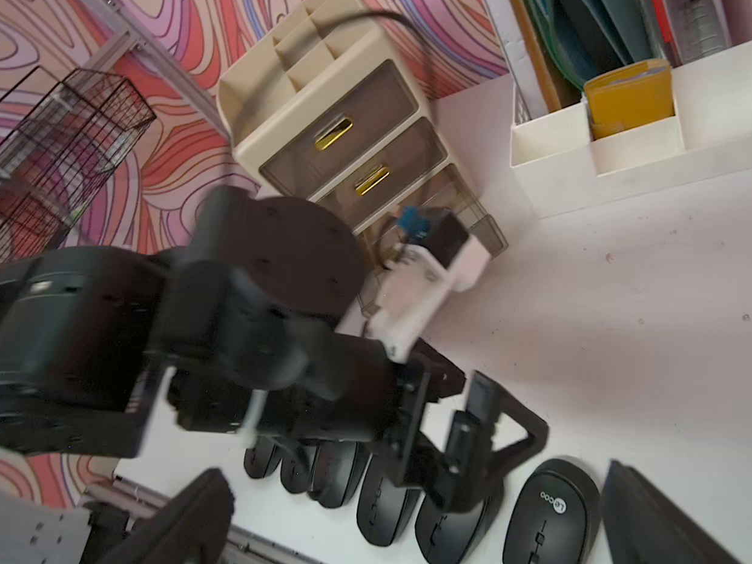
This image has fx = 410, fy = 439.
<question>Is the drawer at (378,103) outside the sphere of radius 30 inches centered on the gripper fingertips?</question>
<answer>No.</answer>
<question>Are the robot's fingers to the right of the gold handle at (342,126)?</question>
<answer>Yes.</answer>
